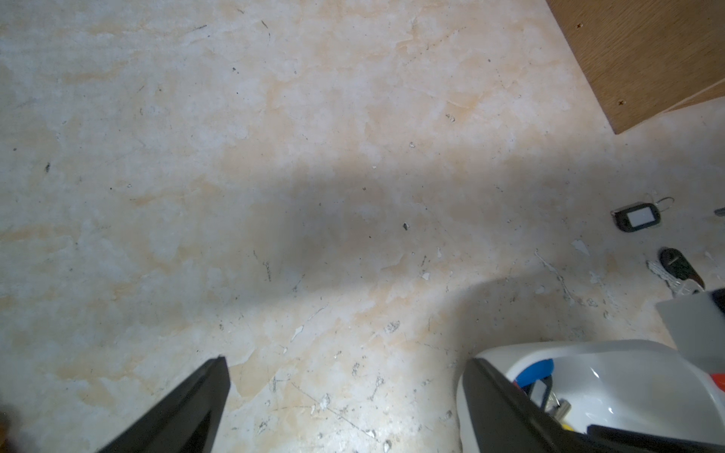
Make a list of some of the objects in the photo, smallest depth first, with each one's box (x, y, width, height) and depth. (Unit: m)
1. blue plastic object: [514, 359, 40, 29], 0.202 m
2. black key tag: [611, 203, 50, 30], 0.257 m

